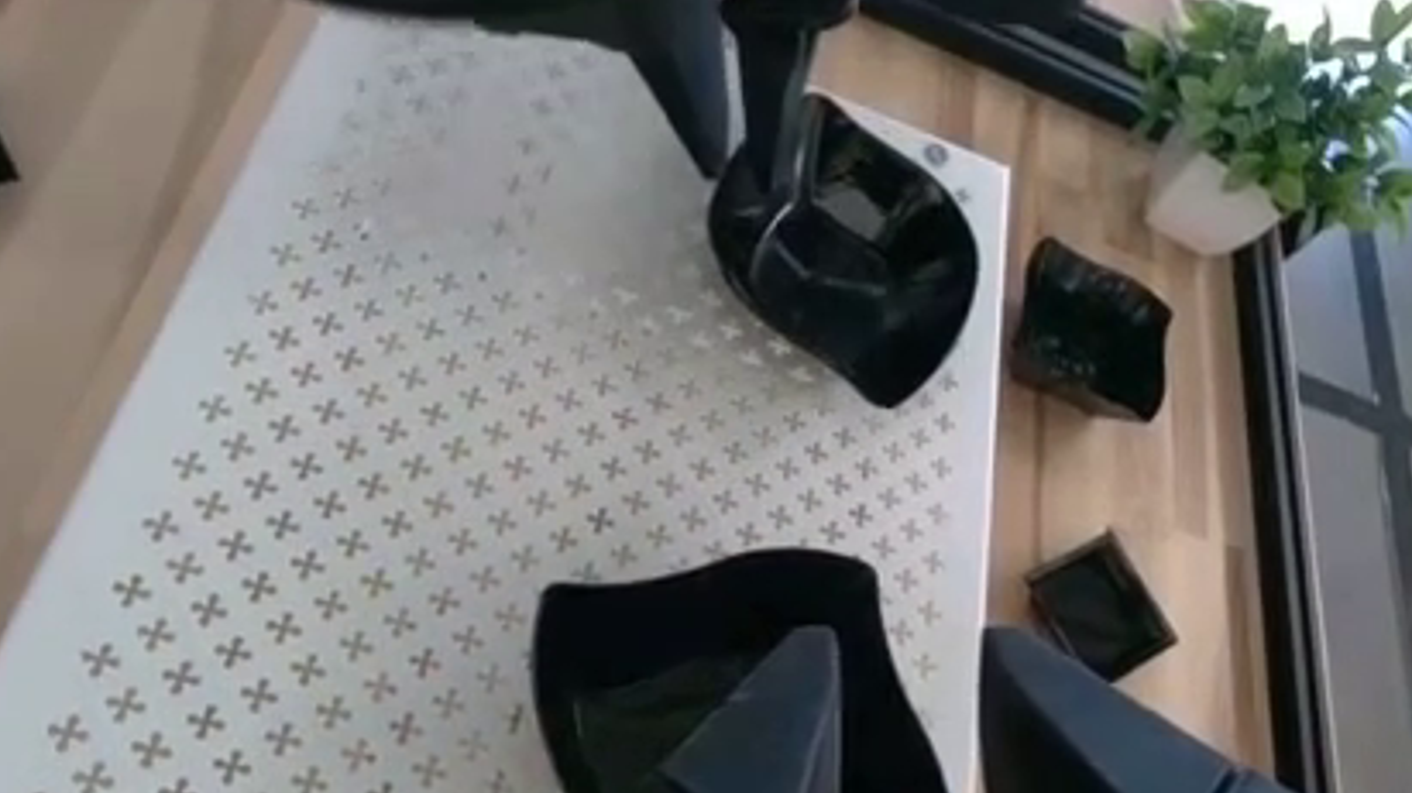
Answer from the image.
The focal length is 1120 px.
Can you tell whether the wavy black dish seen at [843, 259] is broader than 1 inch? Format: JSON
Answer: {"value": true}
